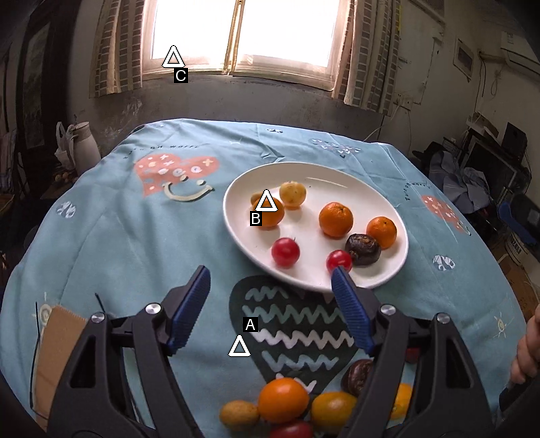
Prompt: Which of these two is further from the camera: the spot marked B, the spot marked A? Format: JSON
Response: {"estimate": "spot marked B"}

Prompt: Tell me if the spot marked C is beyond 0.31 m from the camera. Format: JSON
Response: {"estimate": true}

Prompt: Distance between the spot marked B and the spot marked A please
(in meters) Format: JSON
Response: {"estimate_m": 0.164}

